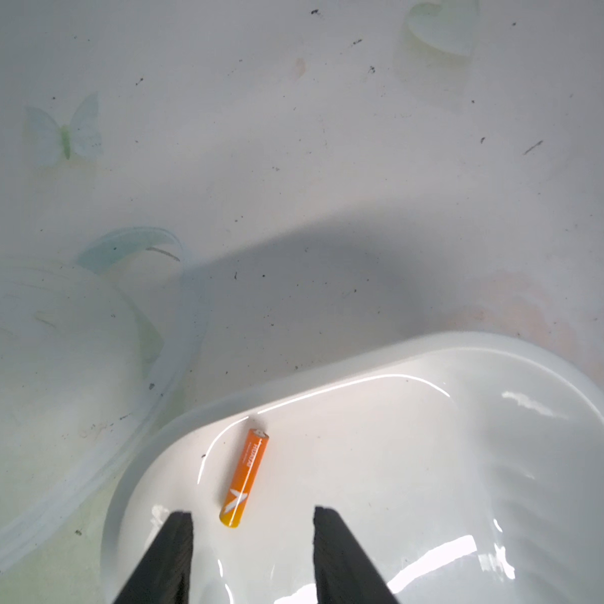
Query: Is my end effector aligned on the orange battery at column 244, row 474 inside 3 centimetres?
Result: No.
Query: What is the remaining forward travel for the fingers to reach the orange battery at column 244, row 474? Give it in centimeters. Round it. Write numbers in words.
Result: Five centimetres.
